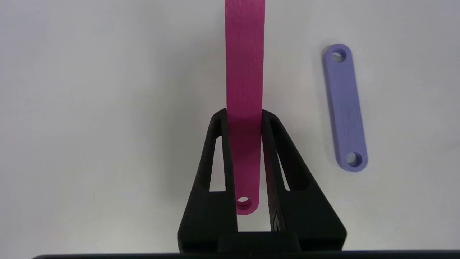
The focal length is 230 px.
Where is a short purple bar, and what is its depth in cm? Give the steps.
Pixel: (337, 58)
Endpoints: (335, 44), (354, 171)
Size in pixels = √((354 - 335)² + (171 - 44)²) = 128 px
Actual size ≈ 8.7 cm
Distance = focal length · actual size / size in pixels = 230 · 8.7 / 128 = 15.6 cm
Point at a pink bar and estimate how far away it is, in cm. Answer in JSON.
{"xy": [245, 11], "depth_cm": 10.3}
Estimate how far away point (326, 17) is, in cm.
17.2
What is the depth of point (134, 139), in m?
0.175
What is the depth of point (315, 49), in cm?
17.0
